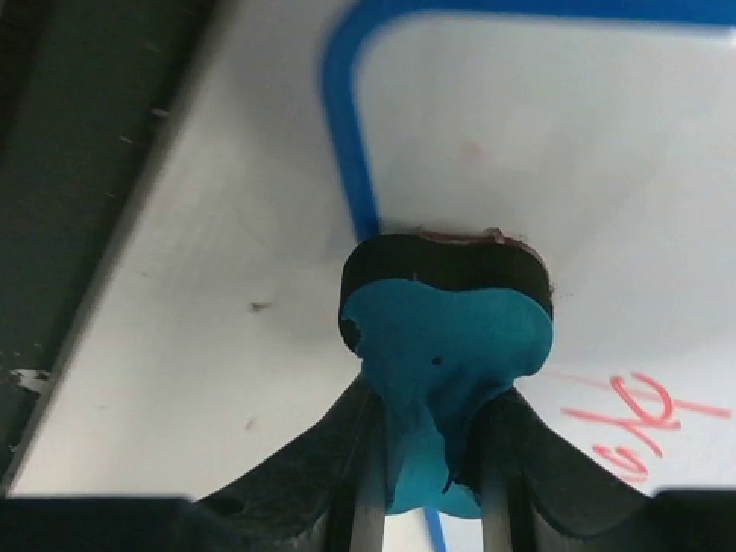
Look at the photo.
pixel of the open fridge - No open fridge in this image
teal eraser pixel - (445,355)
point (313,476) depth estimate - 86 mm
